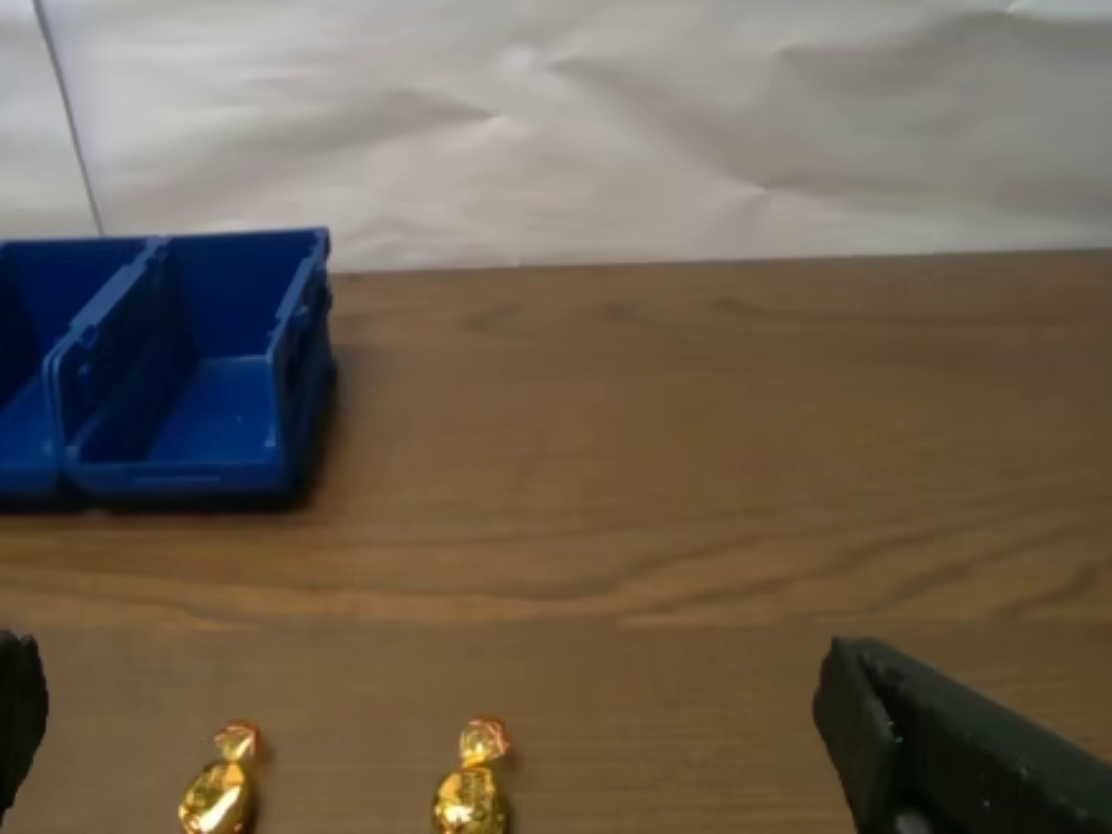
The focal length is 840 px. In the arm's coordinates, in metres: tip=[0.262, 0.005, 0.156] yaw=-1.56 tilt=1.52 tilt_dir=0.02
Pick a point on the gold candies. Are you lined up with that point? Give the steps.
Gold candies: at (223, 791)
Spot straight below the gripper: below the image
Error right in the image ≈ -0.079 m
Error up in the image ≈ 0.086 m
Image right, in the arm's axes = (cos(yaw), sin(yaw)) = (cos(-1.56), sin(-1.56)) = (0.011, -1.000)
Image up, in the arm's axes = (-sin(yaw), cos(yaw)) = (1.000, 0.011)
Move = error right × image right + error up × image up = -0.079 × (0.011, -1.000) + 0.086 × (1.000, 0.011) = (0.085, 0.080) m
Target = tip + move = (0.262, 0.005) + (0.085, 0.080) = (0.347, 0.085) m
Length of the move = √(0.085² + 0.080²) = 0.117 m
Lined up (within 0.02 m)? 0.117 ≥ 0.02, so no
